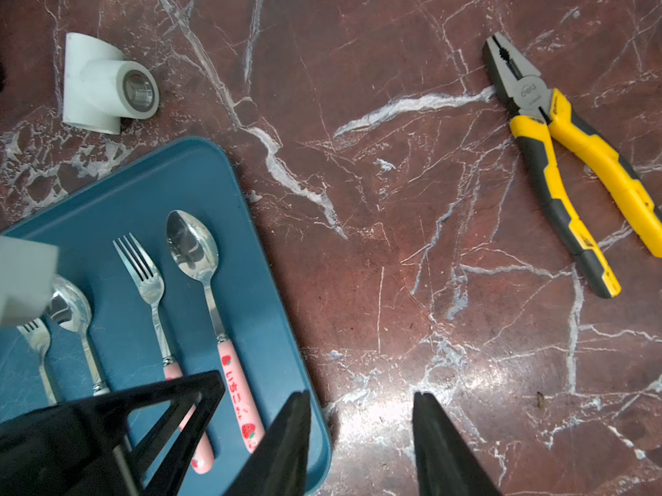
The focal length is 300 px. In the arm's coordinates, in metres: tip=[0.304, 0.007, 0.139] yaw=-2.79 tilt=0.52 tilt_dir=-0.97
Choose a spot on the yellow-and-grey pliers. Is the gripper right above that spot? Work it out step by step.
Yellow-and-grey pliers: pixel (547, 167)
Spot straight below the gripper: (384, 320)
Error right in the picture ≈ 0.106 m
Error up in the picture ≈ 0.100 m
Picture right, in the arm's axes = (cos(yaw), sin(yaw)) = (cos(-2.79), sin(-2.79)) = (-0.939, -0.344)
Picture up, in the arm's axes = (-sin(yaw), cos(yaw)) = (0.344, -0.939)
Move = error right * picture right + error up * picture up = 0.106 * (-0.939, -0.344) + 0.100 * (0.344, -0.939) = (-0.065, -0.130) m
New position = tip + move = (0.304, 0.007) + (-0.065, -0.130) = (0.239, -0.123) m
Length of the move = sqrt((-0.065)^2 + (-0.130)^2) = 0.145 m
Lined up (within 0.02 m)? 0.145 >= 0.02, so no
